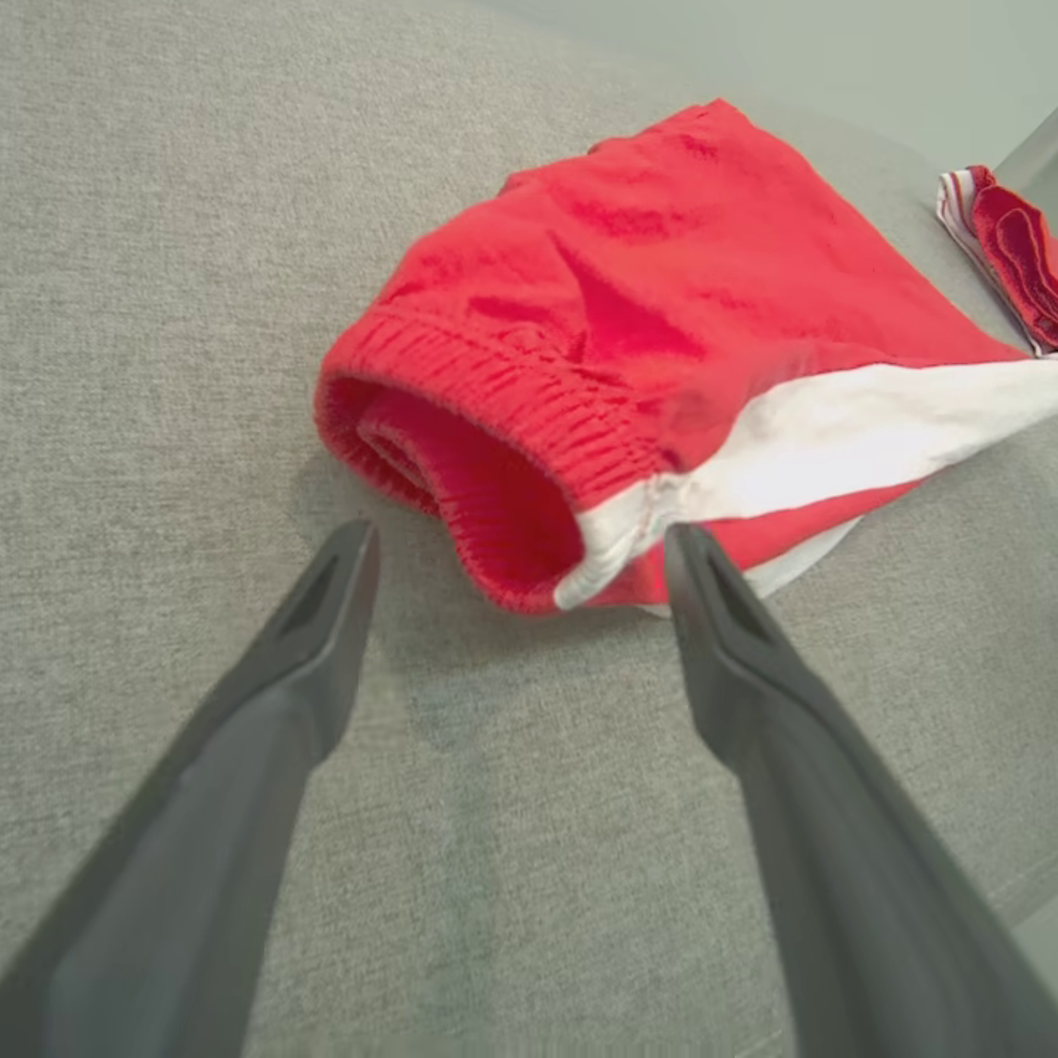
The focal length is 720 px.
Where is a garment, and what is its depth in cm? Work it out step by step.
Pixel: (653, 350)
Edges: (578, 158), (815, 558)
Size in pixels = √((815 - 578)² + (558 - 158)²) = 465 px
Actual size ≈ 15.1 cm
Distance from the camera = focal length · actual size / size in pixels = 720 · 15.1 / 465 = 23.4 cm
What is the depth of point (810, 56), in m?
0.82
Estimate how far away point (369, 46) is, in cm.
29.2
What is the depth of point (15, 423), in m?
0.15
